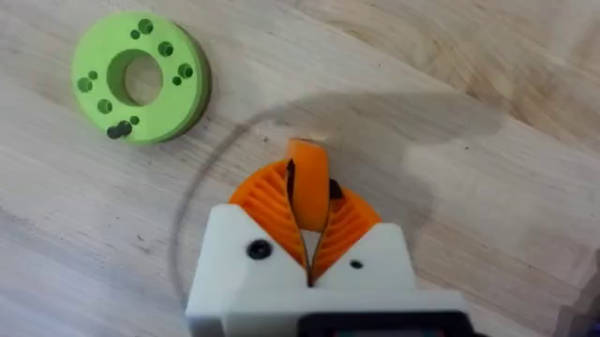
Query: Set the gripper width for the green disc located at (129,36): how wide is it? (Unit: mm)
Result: 89 mm
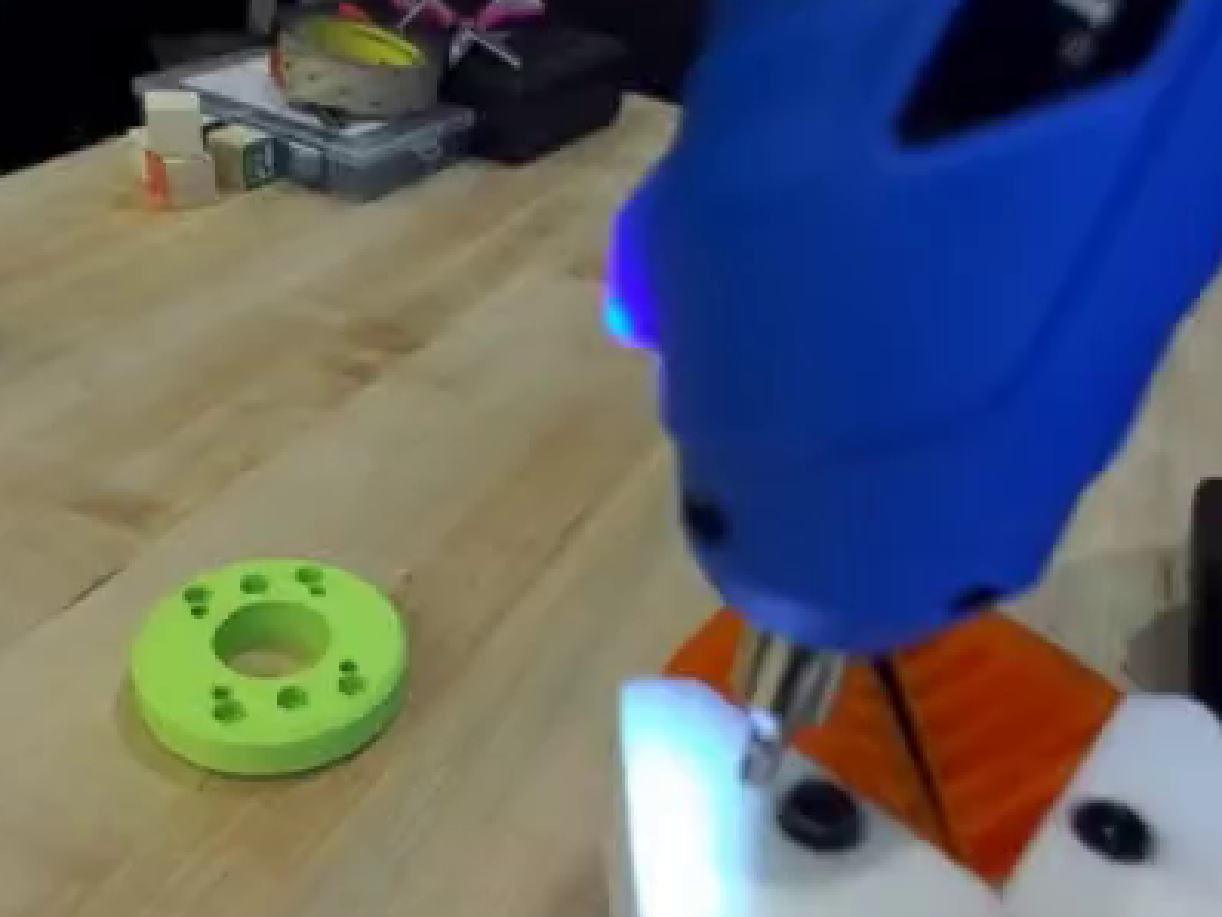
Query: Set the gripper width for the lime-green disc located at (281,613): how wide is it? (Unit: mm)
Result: 86 mm
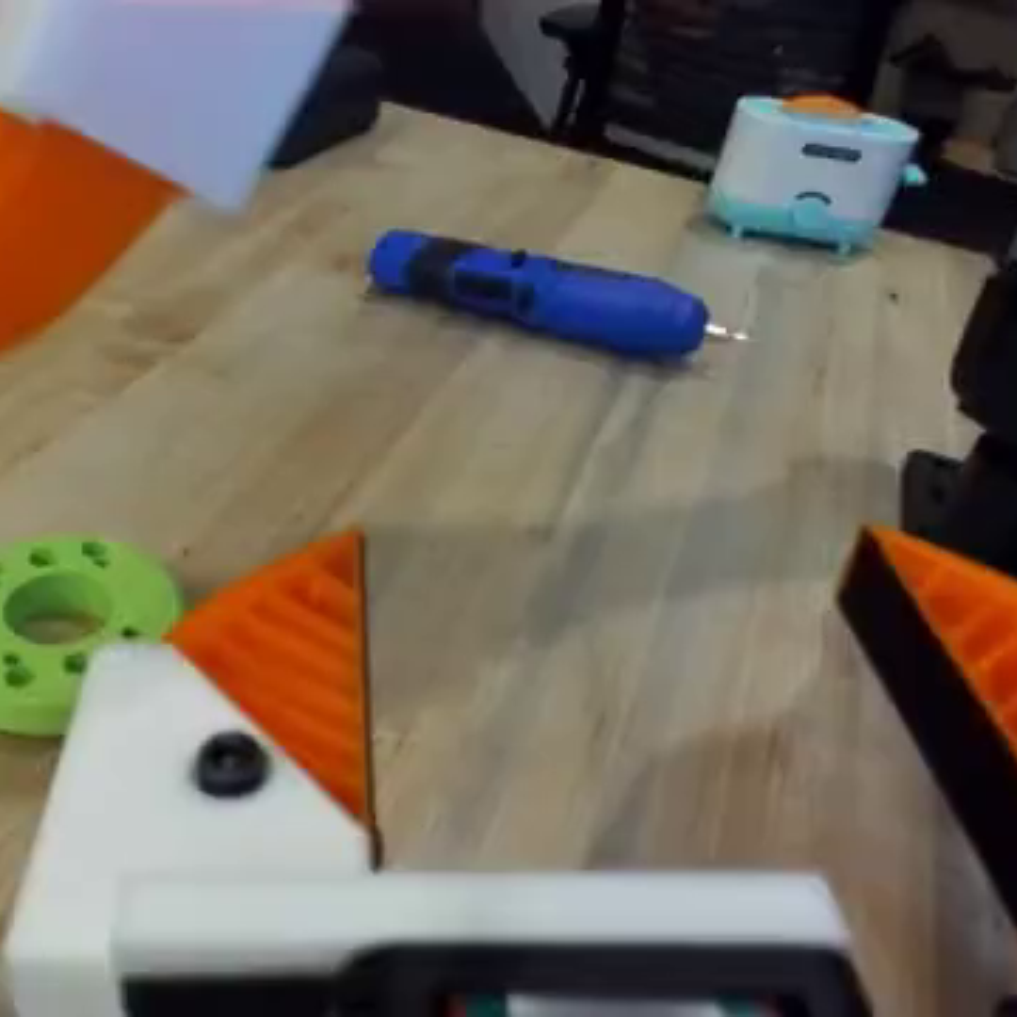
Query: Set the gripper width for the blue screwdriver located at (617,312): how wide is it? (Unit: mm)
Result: 39 mm
